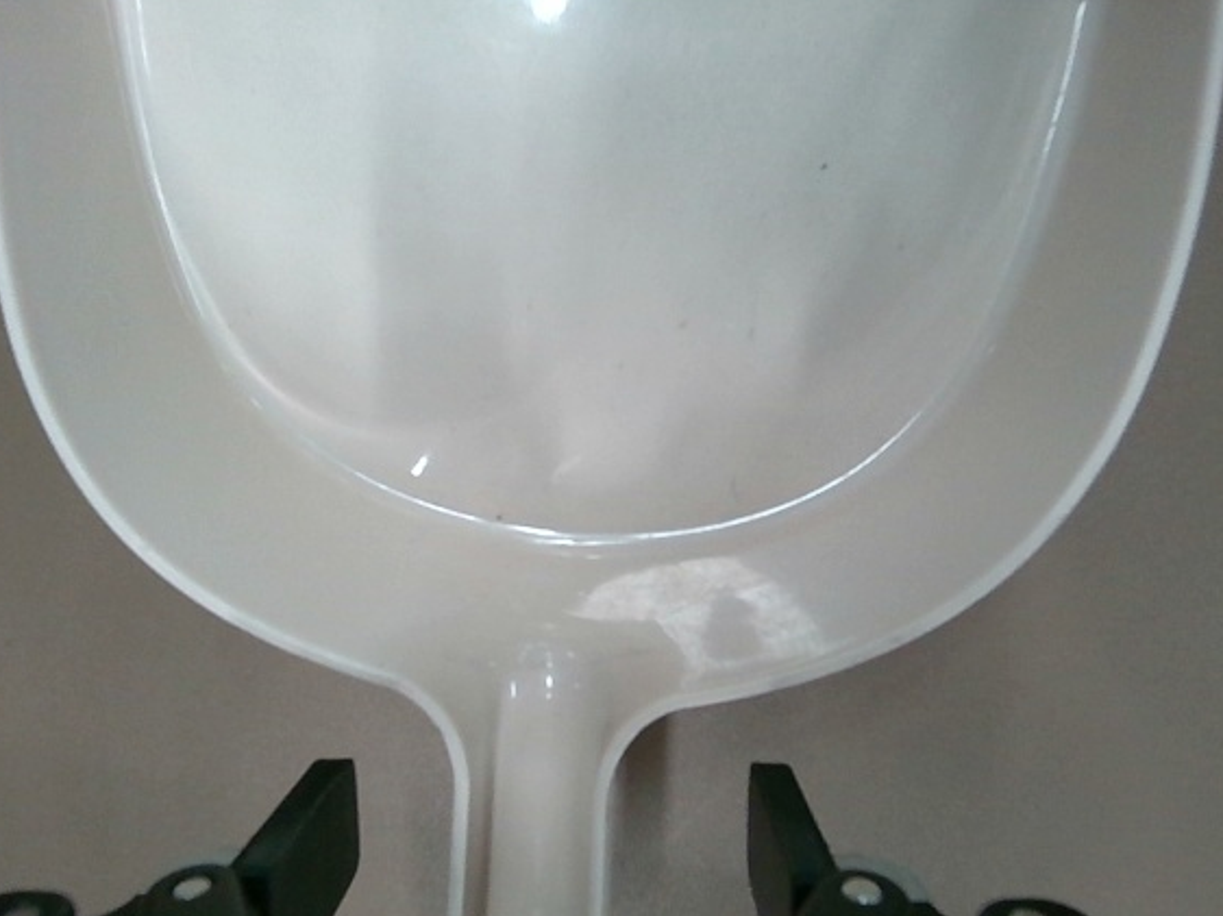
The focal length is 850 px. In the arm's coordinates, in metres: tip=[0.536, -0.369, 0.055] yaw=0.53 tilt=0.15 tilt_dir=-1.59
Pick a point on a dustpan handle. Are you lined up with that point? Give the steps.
Dustpan handle: pixel (545, 849)
Going straight down, the gripper lands at: (563, 771)
Offset right in the image ≈ -0.004 m
Offset up in the image ≈ -0.015 m
Image right, in the arm's axes = (cos(yaw), sin(yaw)) = (cos(0.53), sin(0.53)) = (0.863, 0.506)
Image up, in the arm's axes = (-sin(yaw), cos(yaw)) = (-0.506, 0.863)
Move = offset right × image right + offset up × image up = -0.004 × (0.863, 0.506) + (-0.015) × (-0.506, 0.863) = (0.004, -0.015) m
New position = tip + move = (0.536, -0.369) + (0.004, -0.015) = (0.540, -0.384) m
Distance to move = √(0.004² + (-0.015)²) = 0.016 m
Lined up (within 0.02 m)? 0.016 < 0.02, so yes
